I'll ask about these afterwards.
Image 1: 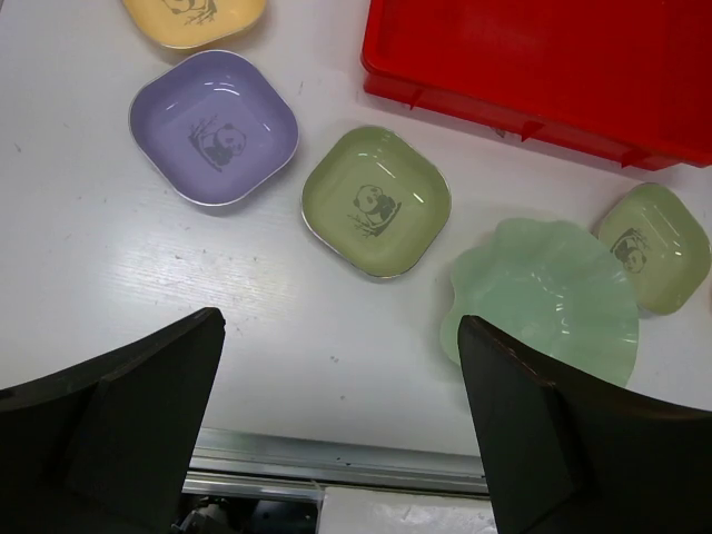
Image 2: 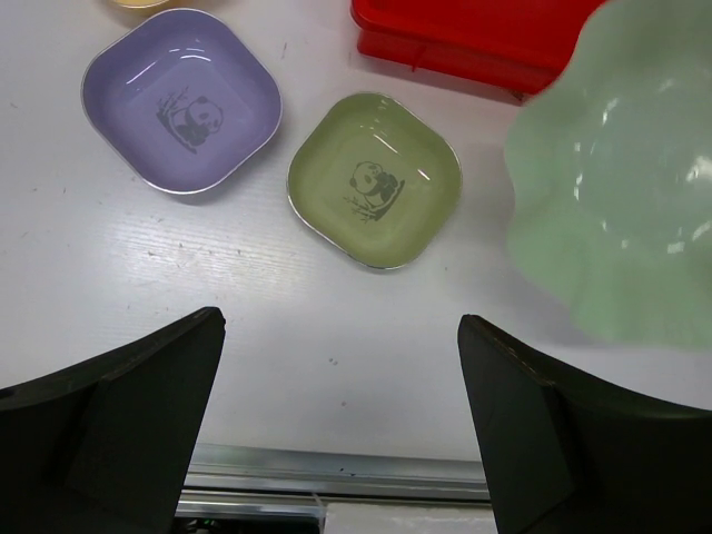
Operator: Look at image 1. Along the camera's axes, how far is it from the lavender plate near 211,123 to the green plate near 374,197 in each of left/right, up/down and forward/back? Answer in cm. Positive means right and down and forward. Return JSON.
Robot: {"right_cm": 17.2, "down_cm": 7.4, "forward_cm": 2.8}
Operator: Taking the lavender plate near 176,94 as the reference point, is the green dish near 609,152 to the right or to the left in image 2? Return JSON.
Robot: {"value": "right"}
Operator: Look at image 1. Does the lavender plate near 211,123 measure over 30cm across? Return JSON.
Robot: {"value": false}
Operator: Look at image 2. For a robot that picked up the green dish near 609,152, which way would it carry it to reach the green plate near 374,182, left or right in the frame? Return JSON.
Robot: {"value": "left"}
